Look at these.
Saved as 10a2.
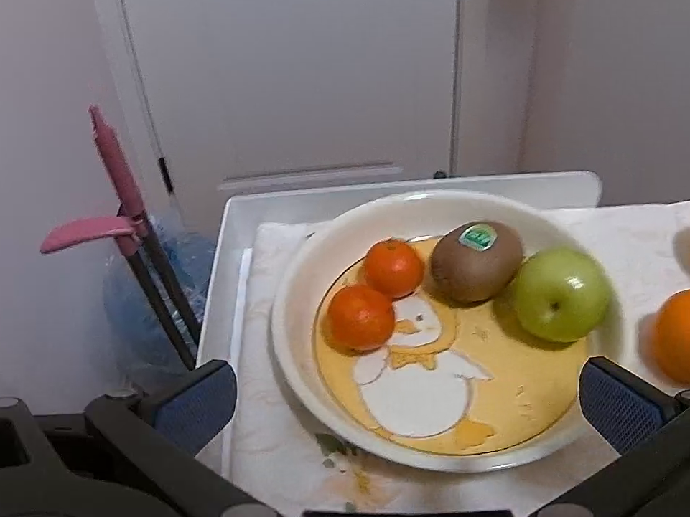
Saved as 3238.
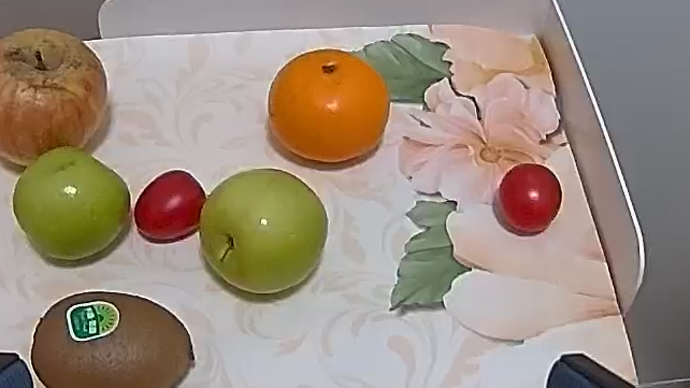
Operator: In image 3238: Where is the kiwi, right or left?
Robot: left
